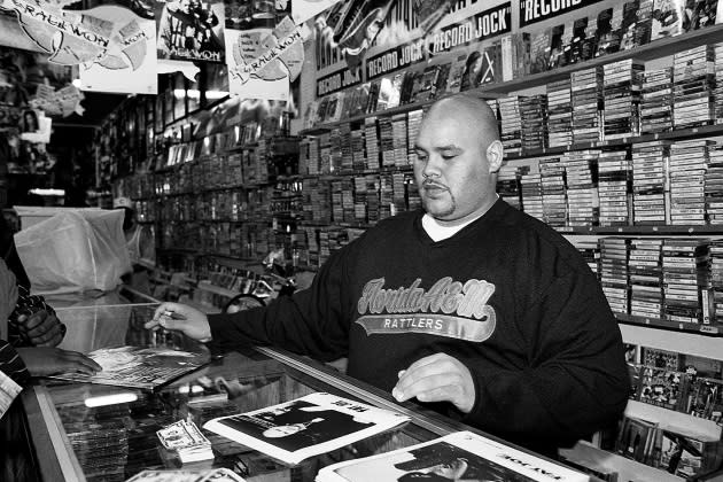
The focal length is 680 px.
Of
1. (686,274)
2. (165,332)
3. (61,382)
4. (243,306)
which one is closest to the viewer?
(61,382)

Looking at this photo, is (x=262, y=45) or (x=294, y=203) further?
(x=294, y=203)

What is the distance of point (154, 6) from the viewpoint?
374cm

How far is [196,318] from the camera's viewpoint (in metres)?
2.18

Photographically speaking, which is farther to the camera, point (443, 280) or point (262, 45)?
point (262, 45)

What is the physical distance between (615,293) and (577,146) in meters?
0.79

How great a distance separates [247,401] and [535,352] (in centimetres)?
80

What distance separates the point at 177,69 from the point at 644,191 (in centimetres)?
277

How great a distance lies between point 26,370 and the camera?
1568mm

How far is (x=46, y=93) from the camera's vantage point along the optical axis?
30.7 feet

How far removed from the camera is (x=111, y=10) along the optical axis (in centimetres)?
356

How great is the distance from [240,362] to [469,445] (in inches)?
36.6

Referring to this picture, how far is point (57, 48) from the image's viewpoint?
3.46m

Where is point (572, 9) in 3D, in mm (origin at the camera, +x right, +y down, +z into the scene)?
(1220, -1339, 3914)

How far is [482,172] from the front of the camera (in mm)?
2123

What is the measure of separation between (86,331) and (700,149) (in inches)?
108

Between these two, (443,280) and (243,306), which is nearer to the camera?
(443,280)

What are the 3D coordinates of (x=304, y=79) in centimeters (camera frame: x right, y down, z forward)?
(-60, -169, 708)

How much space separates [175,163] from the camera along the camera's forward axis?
1064cm

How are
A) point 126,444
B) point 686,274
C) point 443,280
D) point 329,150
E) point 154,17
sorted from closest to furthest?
point 126,444 → point 443,280 → point 686,274 → point 154,17 → point 329,150

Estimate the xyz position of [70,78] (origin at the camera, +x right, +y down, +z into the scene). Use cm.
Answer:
(-417, -233, 969)

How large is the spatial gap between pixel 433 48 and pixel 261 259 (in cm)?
354

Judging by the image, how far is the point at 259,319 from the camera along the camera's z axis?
2.21 metres
